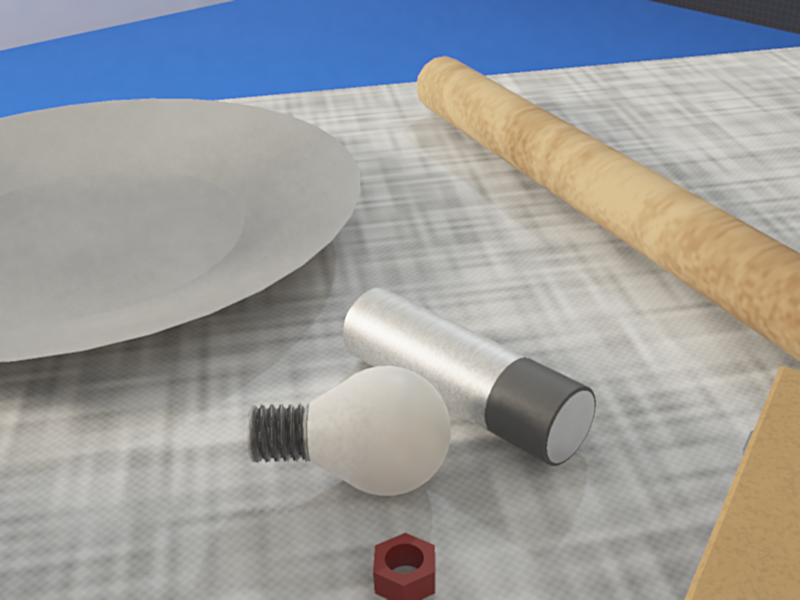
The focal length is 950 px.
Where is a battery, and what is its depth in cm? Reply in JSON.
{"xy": [474, 375], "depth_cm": 23.4}
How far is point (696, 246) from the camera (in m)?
0.28
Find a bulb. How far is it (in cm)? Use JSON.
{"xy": [361, 431], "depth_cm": 20.9}
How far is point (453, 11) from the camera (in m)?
3.72
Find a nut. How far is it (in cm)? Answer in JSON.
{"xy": [401, 556], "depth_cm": 20.5}
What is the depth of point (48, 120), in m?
0.40
